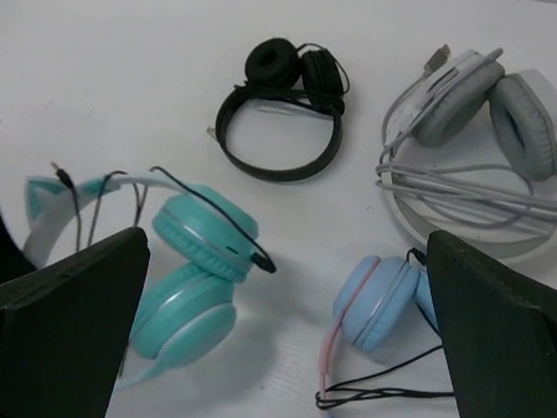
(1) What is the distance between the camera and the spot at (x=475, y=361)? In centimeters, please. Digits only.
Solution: 10.6
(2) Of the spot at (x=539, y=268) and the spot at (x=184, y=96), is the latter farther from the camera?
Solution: Yes
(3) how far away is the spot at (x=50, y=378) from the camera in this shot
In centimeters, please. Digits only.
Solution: 9.8
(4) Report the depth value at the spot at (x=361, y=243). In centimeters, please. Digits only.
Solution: 50.8
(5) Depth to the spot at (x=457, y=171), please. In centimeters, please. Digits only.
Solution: 52.4
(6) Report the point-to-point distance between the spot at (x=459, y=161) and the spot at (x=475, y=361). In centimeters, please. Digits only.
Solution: 45.9
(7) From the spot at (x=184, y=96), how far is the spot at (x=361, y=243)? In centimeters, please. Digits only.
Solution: 29.8
